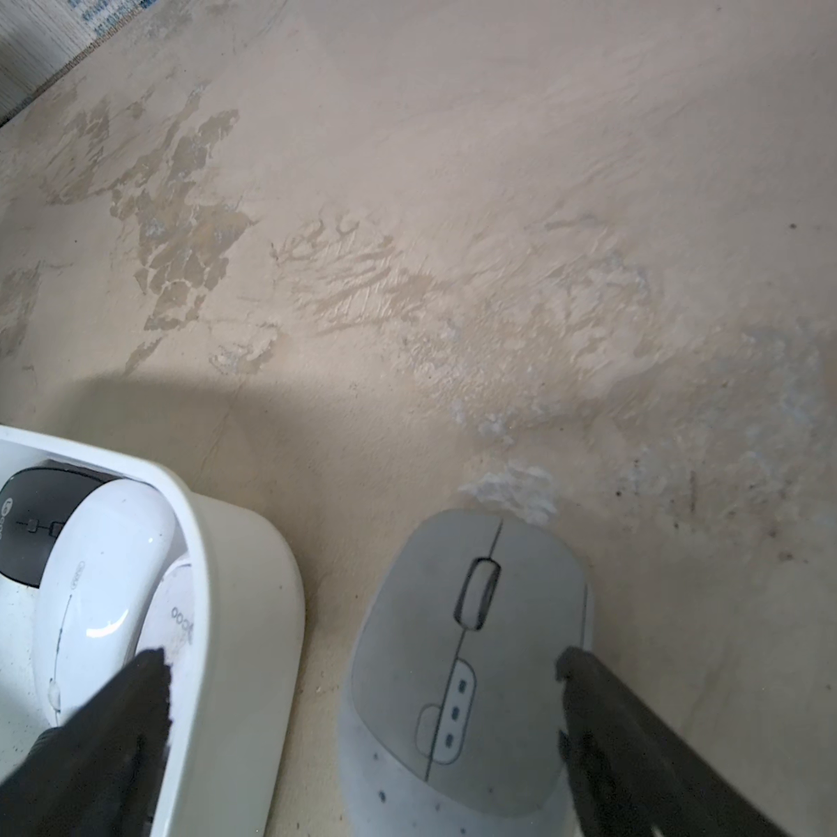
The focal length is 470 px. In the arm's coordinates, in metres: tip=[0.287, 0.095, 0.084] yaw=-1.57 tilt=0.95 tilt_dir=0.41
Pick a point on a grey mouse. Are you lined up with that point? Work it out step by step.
Grey mouse: pixel (470, 651)
Spot straight below the gripper: (430, 668)
Gap right in the picture ≈ 0.010 m
Gap up in the picture ≈ 0.004 m
Picture right, in the arm's axes = (cos(yaw), sin(yaw)) = (cos(-1.57), sin(-1.57)) = (0.001, -1.000)
Picture up, in the arm's axes = (-sin(yaw), cos(yaw)) = (1.000, 0.001)
Move = gap right × picture right + gap up × picture up = 0.010 × (0.001, -1.000) + 0.004 × (1.000, 0.001) = (0.004, -0.010) m
Target = tip + move = (0.287, 0.095) + (0.004, -0.010) = (0.291, 0.085) m
Length of the move = √(0.004² + (-0.010)²) = 0.011 m
Lined up (within 0.02 m)? 0.011 < 0.02, so yes
